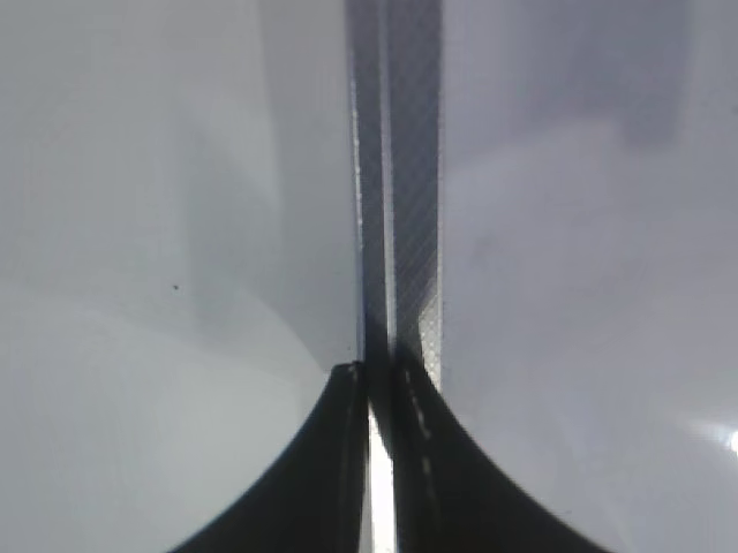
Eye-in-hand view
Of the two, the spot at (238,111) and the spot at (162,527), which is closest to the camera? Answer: The spot at (238,111)
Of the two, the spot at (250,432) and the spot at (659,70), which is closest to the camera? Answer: The spot at (659,70)
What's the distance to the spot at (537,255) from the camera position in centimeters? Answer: 10.9 cm
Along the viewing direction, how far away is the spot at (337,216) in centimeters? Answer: 10.5 cm
